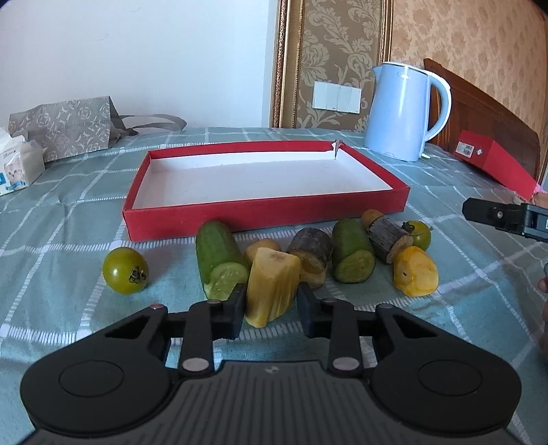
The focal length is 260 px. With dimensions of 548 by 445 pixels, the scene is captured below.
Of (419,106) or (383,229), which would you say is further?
(419,106)

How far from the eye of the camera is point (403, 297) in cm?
17.9

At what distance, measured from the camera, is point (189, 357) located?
63 millimetres

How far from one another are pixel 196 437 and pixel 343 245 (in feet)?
0.562

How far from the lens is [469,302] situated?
0.565 ft

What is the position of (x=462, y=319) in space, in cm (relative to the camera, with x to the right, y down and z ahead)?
(15.7, 7.5, 15.7)

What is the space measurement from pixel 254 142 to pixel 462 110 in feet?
3.429

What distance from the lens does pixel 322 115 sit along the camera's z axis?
2.467ft

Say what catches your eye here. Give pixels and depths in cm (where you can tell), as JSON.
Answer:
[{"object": "tissue pack", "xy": [17, 168]}, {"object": "yellow chunk", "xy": [414, 276], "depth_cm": 17.4}, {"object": "red box", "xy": [493, 164]}, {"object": "patterned paper bag", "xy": [65, 127], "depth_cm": 38.3}, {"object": "empty red tray", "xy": [267, 209], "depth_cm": 23.1}, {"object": "light blue kettle", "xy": [401, 113], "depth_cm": 49.3}]

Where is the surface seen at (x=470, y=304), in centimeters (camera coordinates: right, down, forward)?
(17.7, 6.8, 17.0)

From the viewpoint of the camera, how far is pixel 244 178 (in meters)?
0.338

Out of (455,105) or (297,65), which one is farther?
(455,105)

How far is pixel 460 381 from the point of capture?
43 mm

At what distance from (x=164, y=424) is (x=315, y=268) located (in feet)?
0.483

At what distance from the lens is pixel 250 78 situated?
714 millimetres

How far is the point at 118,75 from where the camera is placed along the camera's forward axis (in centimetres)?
58.7

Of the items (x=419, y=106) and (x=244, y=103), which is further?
(x=244, y=103)

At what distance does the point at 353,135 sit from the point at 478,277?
1.830 ft
